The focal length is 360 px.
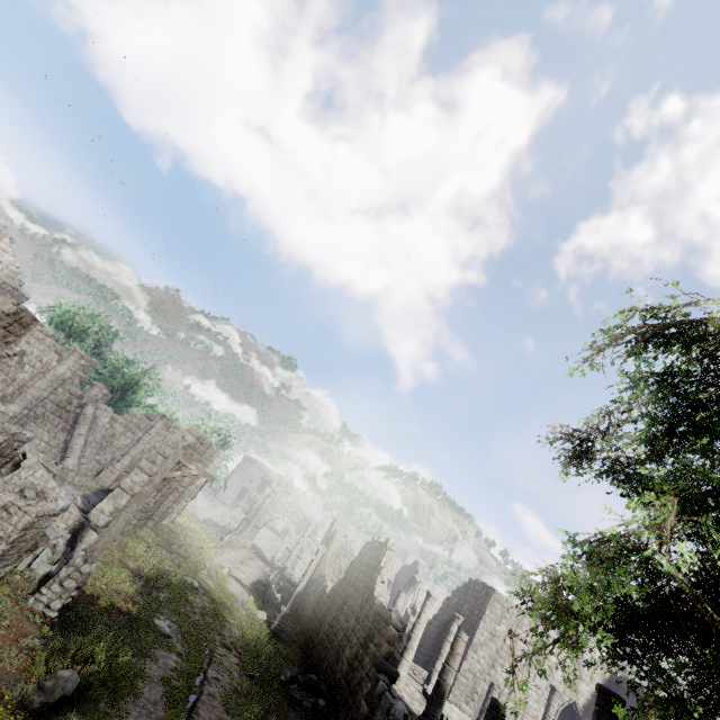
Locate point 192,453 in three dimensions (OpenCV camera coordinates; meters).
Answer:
(-9.40, 5.29, 20.27)

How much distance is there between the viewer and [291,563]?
3875cm

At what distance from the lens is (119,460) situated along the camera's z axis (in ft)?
84.6

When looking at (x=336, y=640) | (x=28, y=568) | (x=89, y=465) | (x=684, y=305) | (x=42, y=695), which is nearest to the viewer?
(x=684, y=305)

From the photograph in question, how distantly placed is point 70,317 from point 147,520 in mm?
26422

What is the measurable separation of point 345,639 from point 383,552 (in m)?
3.95

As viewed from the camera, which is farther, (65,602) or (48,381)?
(48,381)

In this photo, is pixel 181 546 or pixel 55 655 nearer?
pixel 55 655

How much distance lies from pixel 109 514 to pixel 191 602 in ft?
16.5

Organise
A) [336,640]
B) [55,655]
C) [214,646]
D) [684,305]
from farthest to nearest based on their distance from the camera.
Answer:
[336,640]
[214,646]
[55,655]
[684,305]

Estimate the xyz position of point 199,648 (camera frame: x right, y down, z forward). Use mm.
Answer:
(-5410, 9738, 12148)

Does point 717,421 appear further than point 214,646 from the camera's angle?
No

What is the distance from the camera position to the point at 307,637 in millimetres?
20797

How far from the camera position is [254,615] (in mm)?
19109

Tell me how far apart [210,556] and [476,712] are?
19.5 metres

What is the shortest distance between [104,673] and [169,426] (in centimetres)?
2141

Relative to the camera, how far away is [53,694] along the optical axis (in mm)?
6914

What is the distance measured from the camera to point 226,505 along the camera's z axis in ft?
234

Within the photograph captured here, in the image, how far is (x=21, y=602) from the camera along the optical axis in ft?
29.1

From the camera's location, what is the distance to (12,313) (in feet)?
34.1

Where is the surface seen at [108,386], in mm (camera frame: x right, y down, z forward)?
(-22437, 2359, 32125)

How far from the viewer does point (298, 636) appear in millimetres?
20812

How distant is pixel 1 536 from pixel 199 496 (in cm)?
6353
